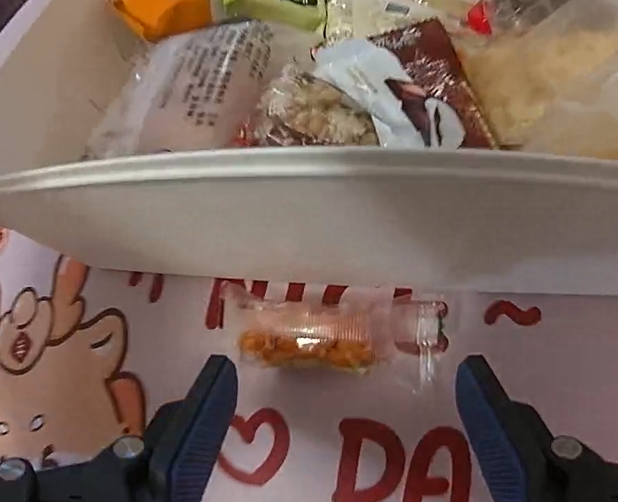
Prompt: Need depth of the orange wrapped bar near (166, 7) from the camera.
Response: approximately 17.3cm

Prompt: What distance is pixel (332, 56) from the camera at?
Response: approximately 13.2cm

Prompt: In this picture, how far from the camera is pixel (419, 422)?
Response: approximately 12.7cm

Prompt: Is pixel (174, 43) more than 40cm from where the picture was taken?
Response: no

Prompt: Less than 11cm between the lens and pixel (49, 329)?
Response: no

